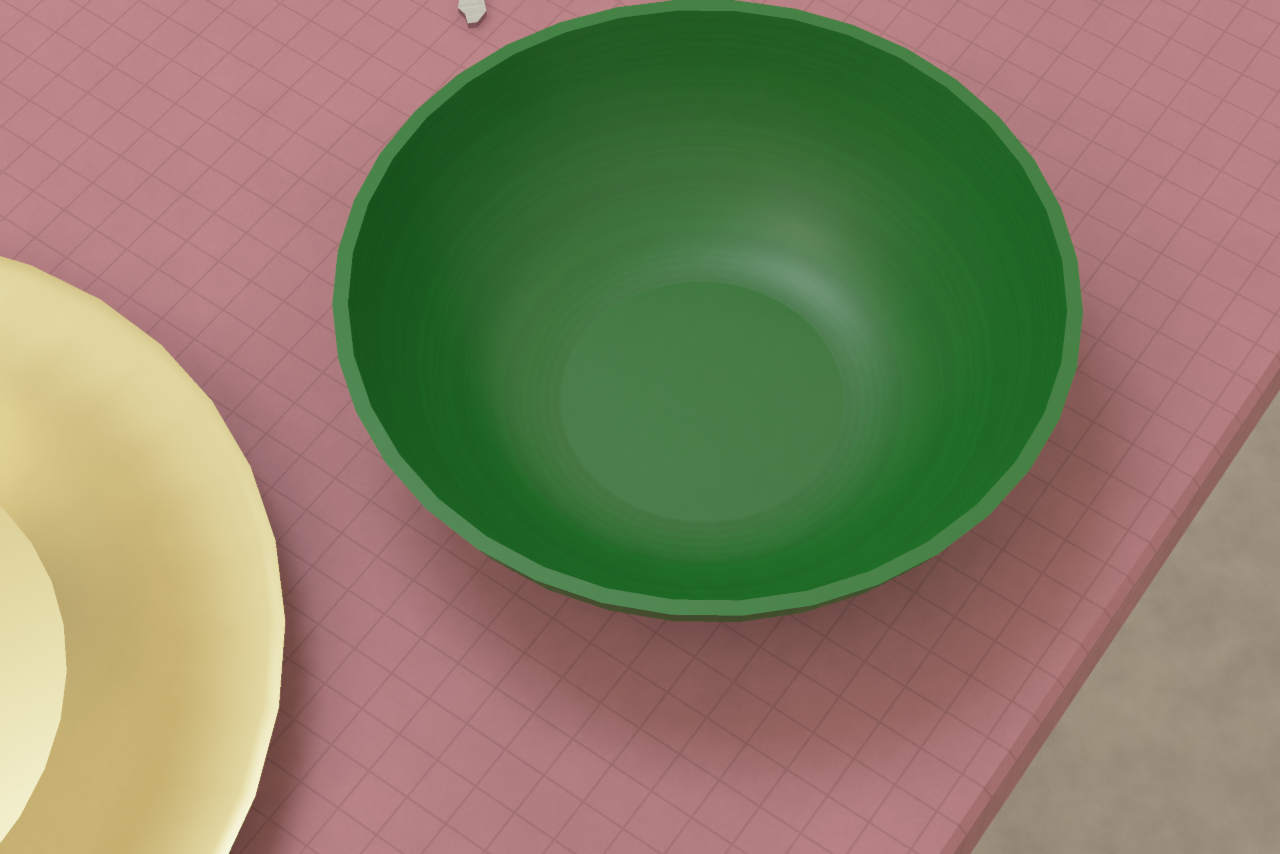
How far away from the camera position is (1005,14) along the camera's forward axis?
1.755ft

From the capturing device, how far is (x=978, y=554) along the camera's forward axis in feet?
1.510

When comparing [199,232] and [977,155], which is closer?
[977,155]

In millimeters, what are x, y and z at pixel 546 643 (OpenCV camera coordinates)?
(-18, 43, 450)

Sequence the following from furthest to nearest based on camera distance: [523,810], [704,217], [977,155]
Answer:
[704,217], [977,155], [523,810]

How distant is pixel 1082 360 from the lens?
0.484 m

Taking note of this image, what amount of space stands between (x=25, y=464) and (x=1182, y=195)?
0.840 ft

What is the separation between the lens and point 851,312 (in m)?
0.485

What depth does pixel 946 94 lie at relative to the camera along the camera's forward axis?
465 mm

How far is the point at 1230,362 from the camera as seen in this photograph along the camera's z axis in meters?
0.484

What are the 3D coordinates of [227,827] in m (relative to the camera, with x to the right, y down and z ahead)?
(-0.075, 0.072, 0.412)

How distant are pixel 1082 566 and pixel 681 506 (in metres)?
0.081

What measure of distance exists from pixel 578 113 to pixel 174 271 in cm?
9.5

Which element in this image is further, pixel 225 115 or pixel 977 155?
pixel 225 115

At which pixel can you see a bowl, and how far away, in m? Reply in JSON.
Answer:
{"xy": [707, 309], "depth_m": 0.487}

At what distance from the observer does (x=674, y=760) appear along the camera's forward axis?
43.7 cm

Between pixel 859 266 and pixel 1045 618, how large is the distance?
0.086 m

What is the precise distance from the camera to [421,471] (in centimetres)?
42.9
